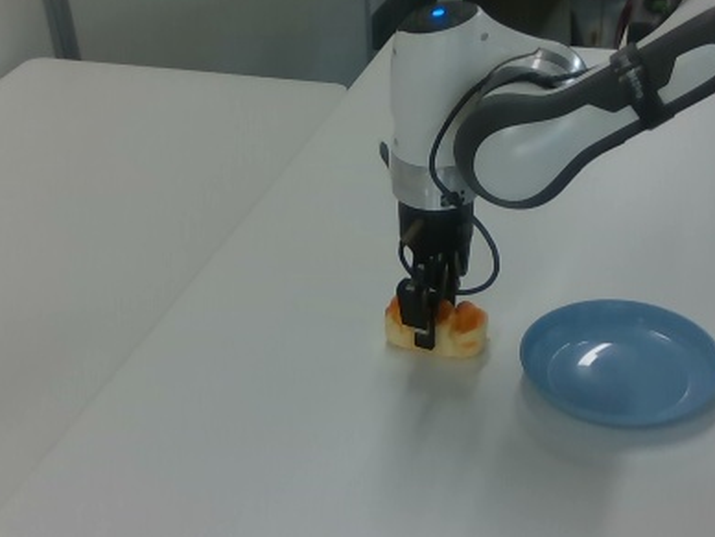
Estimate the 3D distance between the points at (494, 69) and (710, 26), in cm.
20.3
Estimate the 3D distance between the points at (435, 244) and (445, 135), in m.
0.12
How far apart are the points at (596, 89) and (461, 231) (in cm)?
24.9
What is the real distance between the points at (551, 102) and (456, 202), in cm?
17.8
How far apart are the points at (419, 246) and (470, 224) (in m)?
0.06
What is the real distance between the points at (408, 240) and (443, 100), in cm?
16.3
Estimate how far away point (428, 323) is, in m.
1.15
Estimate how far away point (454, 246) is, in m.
1.10
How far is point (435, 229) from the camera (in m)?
1.08
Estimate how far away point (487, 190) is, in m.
0.94
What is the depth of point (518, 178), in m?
0.92
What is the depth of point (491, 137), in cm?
90.8
